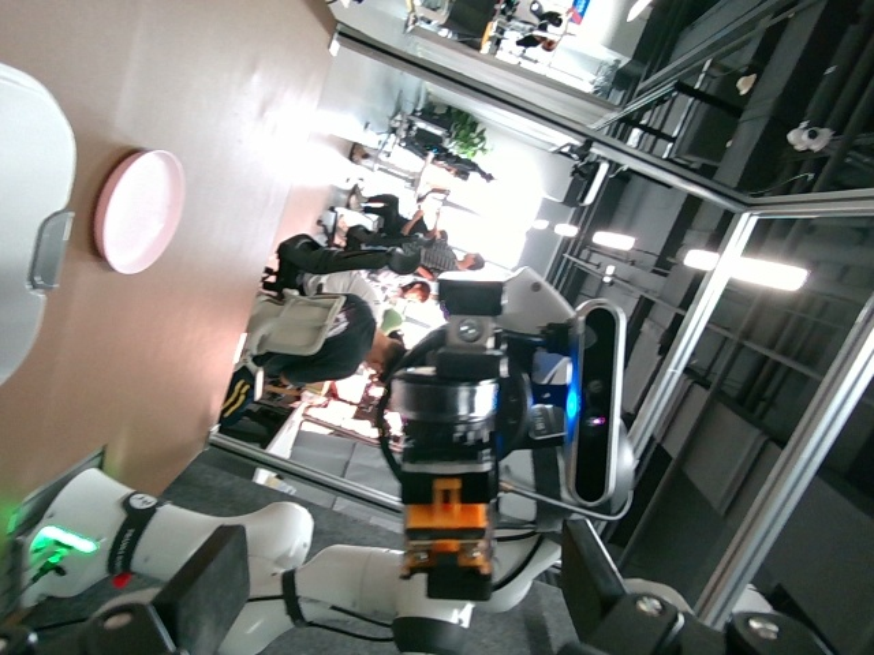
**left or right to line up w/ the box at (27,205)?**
The answer is left.

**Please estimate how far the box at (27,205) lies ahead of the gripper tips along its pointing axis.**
216 millimetres more.

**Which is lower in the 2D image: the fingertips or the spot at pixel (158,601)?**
In the 2D image, the spot at pixel (158,601) appears lower than the fingertips.

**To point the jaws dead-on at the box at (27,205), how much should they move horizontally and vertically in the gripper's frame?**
It's 281 millimetres to the left and 134 millimetres up in the gripper's frame.

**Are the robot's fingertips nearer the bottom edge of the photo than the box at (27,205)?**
Yes.

